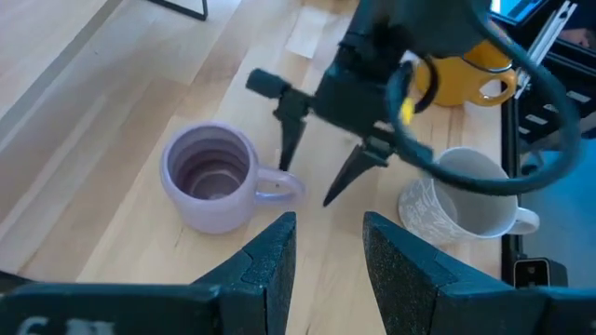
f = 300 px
Operator: The lilac mug located at (210,177) sits on which side of the fingers, left or right?
Robot: Left
Operator: What's the remaining forward stroke to the lilac mug located at (210,177)? Roughly is fine. Spell it out.
Robot: Twenty-one centimetres
